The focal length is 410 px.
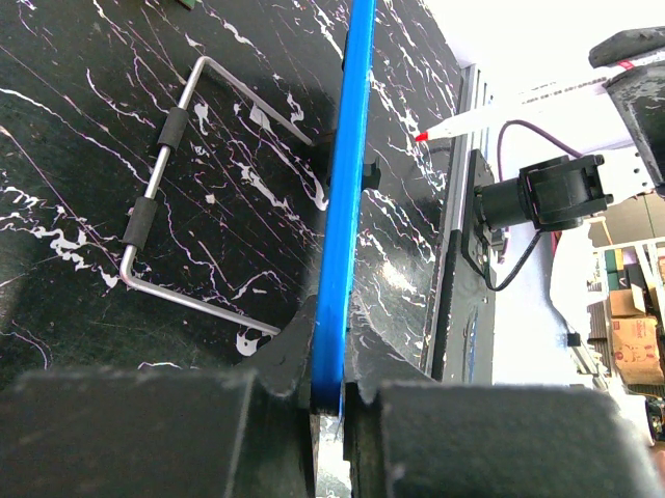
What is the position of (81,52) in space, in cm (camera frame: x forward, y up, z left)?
(20.1, 10.1, 12.7)

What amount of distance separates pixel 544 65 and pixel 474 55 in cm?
12.8

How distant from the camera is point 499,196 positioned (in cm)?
53.6

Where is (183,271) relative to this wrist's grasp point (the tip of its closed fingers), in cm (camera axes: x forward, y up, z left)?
(7.2, 0.9, 8.1)

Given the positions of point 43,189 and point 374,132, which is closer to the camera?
point 43,189

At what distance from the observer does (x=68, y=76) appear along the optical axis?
194mm

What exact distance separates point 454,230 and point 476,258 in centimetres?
4.9

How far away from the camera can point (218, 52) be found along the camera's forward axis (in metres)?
0.269

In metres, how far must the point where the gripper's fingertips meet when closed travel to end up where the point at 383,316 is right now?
0.218

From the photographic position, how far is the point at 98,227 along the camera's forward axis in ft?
0.631

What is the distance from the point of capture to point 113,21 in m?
0.217

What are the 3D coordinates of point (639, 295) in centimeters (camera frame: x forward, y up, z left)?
(325.4, -34.5, -248.2)

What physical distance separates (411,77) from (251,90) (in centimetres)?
28.2

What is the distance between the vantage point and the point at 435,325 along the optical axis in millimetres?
440

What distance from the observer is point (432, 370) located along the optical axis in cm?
41.9

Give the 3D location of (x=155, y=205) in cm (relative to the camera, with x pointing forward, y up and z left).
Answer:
(21.1, 2.5, 9.3)

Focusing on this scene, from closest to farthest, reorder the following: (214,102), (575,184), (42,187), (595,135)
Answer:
(42,187) → (214,102) → (575,184) → (595,135)

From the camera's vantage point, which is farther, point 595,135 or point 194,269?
point 595,135

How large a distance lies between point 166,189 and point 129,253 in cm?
4.4

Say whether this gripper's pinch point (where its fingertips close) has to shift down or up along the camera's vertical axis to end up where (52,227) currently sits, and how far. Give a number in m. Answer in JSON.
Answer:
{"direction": "up", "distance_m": 0.030}

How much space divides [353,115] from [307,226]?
0.212 meters

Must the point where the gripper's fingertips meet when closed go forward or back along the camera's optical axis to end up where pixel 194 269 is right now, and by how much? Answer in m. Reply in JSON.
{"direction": "forward", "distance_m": 0.078}

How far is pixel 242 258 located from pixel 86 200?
9.2 centimetres

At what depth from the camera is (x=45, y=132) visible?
0.182m

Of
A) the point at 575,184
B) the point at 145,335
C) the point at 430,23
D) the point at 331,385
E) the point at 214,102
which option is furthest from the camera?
the point at 430,23

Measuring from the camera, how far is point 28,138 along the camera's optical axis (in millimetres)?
177

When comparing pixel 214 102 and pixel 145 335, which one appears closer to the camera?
pixel 145 335
